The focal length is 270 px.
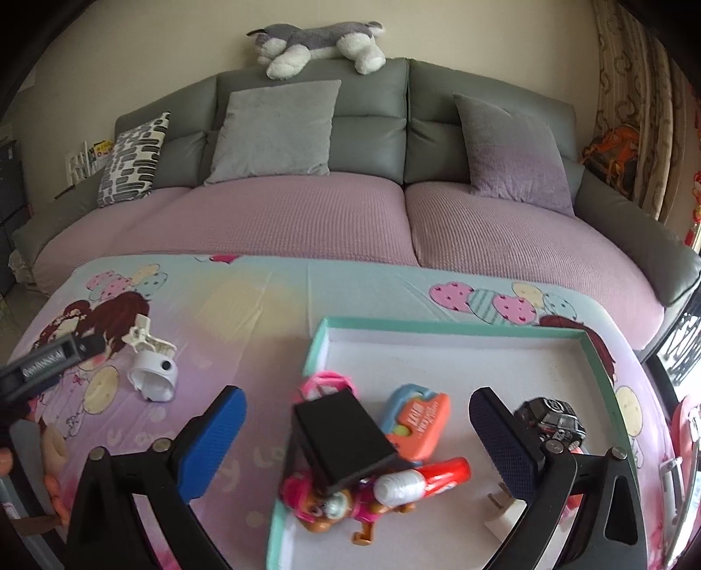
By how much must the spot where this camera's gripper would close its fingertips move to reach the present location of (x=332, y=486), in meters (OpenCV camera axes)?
(-0.012, 0.045, -0.023)

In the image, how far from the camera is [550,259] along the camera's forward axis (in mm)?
417

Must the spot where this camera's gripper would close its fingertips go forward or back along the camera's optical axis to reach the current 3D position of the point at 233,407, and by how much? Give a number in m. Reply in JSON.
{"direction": "back", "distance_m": 0.034}

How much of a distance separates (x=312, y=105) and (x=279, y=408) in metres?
0.854

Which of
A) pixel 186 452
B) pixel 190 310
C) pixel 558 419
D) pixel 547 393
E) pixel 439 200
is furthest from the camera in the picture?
pixel 439 200

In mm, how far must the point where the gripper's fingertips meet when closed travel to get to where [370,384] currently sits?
96

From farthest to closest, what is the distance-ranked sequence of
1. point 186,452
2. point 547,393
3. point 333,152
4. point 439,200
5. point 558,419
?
point 333,152
point 439,200
point 547,393
point 558,419
point 186,452

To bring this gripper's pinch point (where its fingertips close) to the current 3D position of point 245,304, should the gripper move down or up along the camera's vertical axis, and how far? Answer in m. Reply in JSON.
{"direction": "up", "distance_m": 0.043}

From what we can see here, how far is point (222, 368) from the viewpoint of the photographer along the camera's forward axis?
0.751 ft

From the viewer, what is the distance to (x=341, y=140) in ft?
2.456

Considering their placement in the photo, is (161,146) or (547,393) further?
(161,146)

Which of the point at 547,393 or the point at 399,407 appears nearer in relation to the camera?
the point at 399,407

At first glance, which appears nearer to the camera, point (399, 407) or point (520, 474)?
point (520, 474)

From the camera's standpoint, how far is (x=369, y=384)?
0.725 ft

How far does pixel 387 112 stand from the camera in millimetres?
764

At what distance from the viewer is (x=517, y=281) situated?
13.74 inches

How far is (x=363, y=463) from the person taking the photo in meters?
0.116

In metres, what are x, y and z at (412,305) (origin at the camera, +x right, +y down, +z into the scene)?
(0.065, -0.005, 0.299)

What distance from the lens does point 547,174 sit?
61.0 cm

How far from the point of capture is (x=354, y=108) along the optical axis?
75.0cm

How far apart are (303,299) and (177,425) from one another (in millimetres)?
191

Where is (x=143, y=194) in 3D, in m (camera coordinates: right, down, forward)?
(-0.831, -0.452, 0.743)

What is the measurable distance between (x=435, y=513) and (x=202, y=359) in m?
0.244

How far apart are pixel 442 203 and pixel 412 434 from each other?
0.583 meters

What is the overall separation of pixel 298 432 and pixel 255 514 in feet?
0.279

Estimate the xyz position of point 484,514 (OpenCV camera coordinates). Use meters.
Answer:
(0.092, 0.146, 0.133)

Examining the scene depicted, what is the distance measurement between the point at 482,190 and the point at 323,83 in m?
0.623
